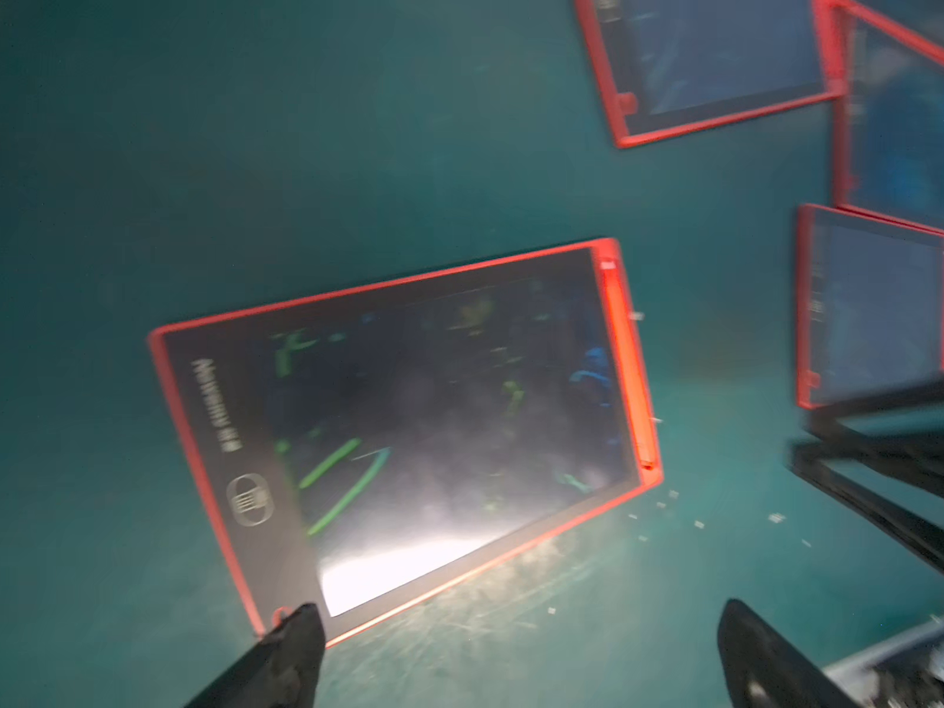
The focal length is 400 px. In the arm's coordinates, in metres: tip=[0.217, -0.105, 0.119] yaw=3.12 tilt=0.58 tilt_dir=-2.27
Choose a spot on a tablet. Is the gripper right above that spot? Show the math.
Tablet: at (412, 423)
Spot straight below the gripper: (438, 482)
Offset right in the picture ≈ -0.013 m
Offset up in the picture ≈ 0.028 m
Picture right, in the arm's axes = (cos(yaw), sin(yaw)) = (cos(3.12), sin(3.12)) = (-1.000, 0.022)
Picture up, in the arm's axes = (-sin(yaw), cos(yaw)) = (-0.022, -1.000)
Move = offset right × picture right + offset up × picture up = -0.013 × (-1.000, 0.022) + 0.028 × (-0.022, -1.000) = (0.012, -0.028) m
New position = tip + move = (0.217, -0.105) + (0.012, -0.028) = (0.229, -0.133) m
Length of the move = √(0.012² + (-0.028)²) = 0.030 m
Lined up (within 0.02 m)? 0.030 ≥ 0.02, so no
